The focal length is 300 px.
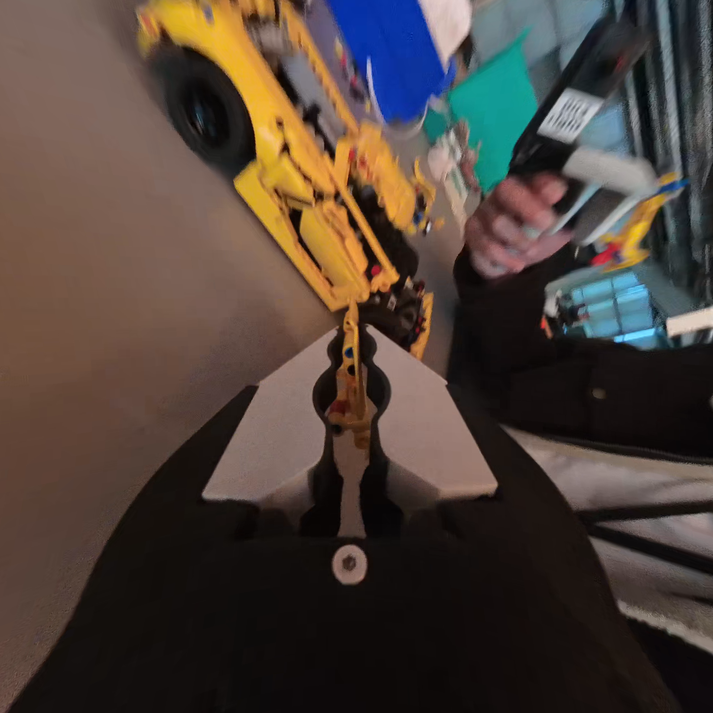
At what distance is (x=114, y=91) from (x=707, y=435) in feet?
1.879

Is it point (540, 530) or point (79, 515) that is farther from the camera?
point (79, 515)

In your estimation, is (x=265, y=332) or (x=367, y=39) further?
(x=367, y=39)

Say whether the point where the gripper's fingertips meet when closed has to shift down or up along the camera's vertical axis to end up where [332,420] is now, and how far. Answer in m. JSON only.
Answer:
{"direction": "down", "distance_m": 0.044}

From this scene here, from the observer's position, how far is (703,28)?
321.0cm

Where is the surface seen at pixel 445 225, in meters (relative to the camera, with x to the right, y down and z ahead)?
(0.182, -0.267, 0.611)

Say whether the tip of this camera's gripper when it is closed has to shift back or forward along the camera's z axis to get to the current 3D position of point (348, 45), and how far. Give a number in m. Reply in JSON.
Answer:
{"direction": "forward", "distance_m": 0.264}

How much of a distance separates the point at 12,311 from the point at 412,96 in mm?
520

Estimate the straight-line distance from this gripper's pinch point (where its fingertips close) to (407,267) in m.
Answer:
0.134

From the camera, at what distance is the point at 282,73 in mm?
207

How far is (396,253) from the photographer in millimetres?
248

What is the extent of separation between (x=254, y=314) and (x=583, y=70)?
1.097ft

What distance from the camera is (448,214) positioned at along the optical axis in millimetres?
657

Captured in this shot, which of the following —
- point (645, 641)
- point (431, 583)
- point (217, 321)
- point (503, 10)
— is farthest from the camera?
point (503, 10)

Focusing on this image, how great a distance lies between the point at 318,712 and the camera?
3.6 cm

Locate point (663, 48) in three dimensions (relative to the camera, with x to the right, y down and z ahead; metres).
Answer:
(3.850, -3.869, 3.752)

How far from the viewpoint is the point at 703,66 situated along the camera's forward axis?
11.061 ft

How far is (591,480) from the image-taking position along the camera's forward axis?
374 millimetres

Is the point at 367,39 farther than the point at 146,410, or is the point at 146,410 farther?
the point at 367,39

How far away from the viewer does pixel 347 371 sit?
5.39 inches

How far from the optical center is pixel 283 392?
9.2cm

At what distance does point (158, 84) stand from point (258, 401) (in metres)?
0.194

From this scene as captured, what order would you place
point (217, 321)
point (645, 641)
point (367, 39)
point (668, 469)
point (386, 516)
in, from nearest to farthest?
point (217, 321) → point (386, 516) → point (645, 641) → point (668, 469) → point (367, 39)

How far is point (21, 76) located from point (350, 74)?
393mm

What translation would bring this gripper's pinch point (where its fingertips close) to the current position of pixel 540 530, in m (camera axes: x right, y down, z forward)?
(0.036, 0.048, -0.094)

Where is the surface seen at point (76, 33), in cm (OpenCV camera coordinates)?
(-12.7, -14.6, 13.5)

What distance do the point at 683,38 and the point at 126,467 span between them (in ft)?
20.649
